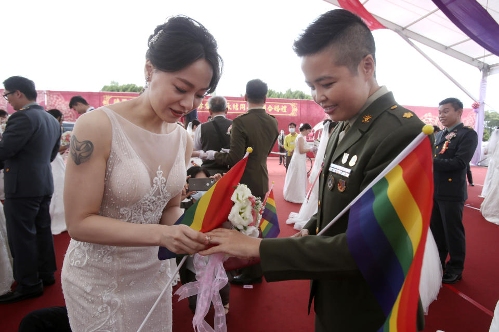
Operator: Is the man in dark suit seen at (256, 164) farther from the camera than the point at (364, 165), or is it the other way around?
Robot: man in dark suit seen at (256, 164)
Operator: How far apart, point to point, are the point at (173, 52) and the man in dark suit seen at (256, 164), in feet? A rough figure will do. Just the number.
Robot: 5
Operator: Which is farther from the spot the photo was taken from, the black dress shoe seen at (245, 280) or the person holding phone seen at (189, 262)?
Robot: black dress shoe
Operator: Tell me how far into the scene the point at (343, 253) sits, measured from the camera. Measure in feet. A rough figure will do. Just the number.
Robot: 3
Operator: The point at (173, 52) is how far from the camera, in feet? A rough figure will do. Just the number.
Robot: 4
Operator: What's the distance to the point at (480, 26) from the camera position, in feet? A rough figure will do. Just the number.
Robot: 9
